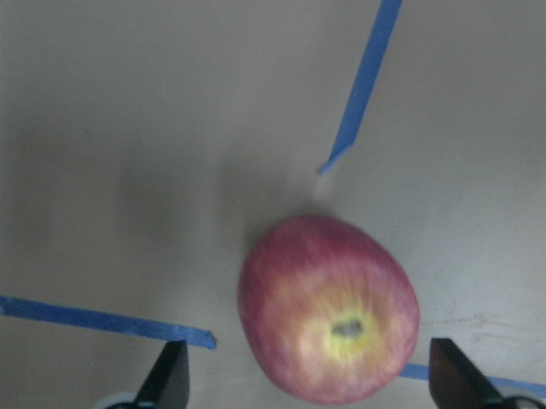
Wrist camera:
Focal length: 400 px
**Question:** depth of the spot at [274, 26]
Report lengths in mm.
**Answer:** ~182 mm

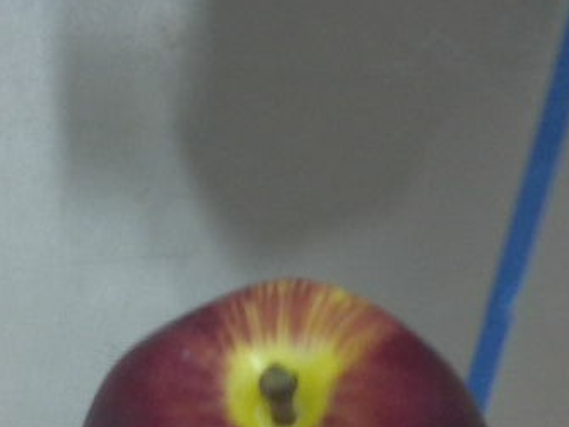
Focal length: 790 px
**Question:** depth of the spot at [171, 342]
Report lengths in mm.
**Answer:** ~146 mm

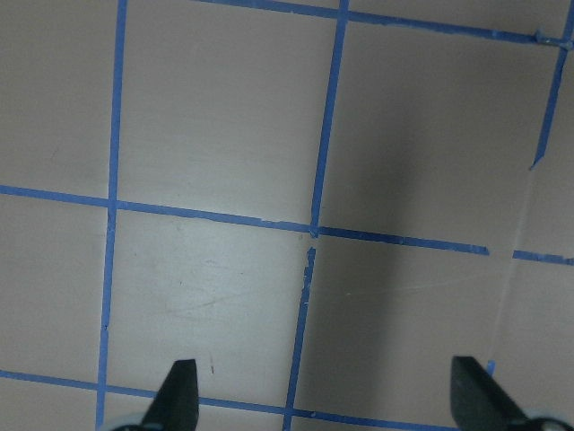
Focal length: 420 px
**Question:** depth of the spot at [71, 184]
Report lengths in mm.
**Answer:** ~490 mm

